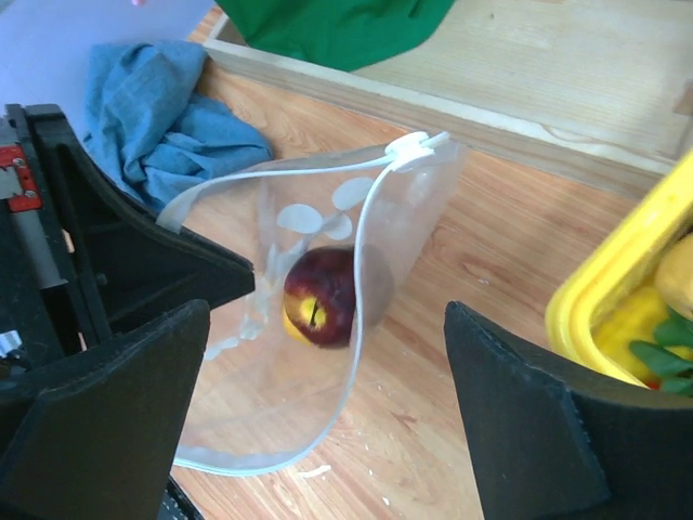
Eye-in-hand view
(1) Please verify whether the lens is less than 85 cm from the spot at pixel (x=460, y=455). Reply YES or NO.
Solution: YES
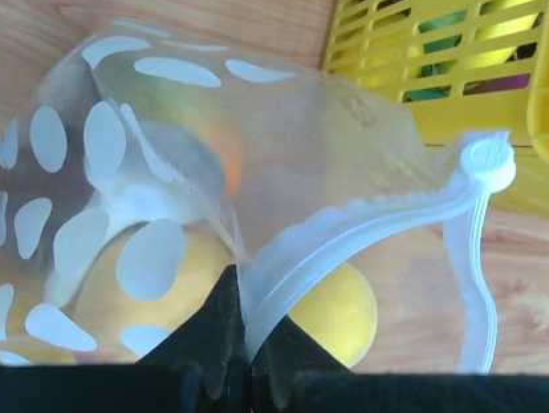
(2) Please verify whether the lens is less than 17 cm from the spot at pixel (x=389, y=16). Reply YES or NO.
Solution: NO
